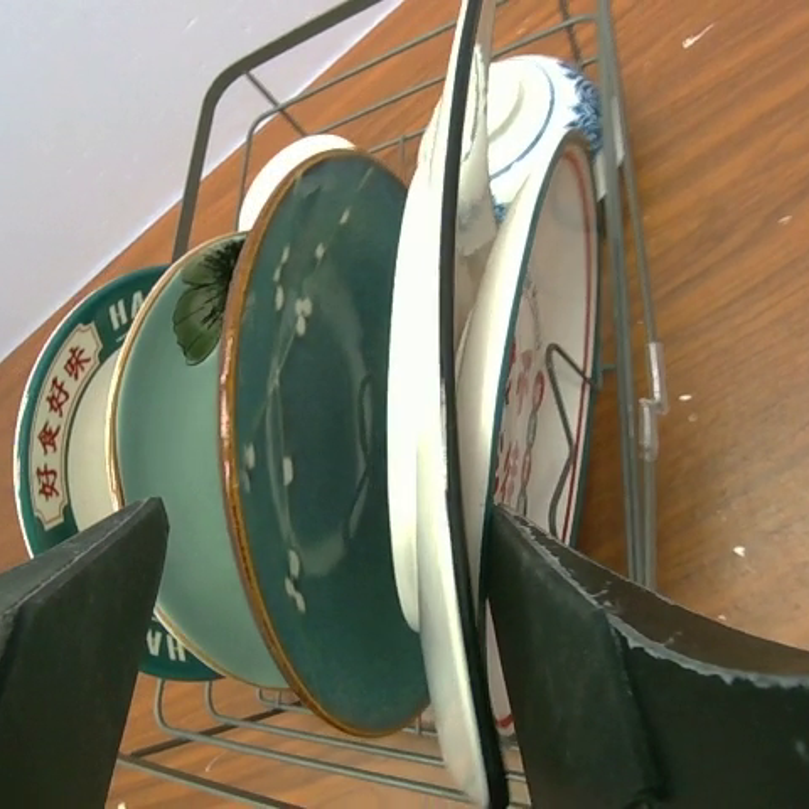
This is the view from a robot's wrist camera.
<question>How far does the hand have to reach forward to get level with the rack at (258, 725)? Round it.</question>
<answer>About 3 centimetres along the axis.</answer>
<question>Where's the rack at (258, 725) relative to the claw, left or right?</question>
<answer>I'm going with left.</answer>
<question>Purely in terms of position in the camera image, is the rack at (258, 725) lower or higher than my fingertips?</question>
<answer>In the camera image, the rack at (258, 725) appears lower than the fingertips.</answer>
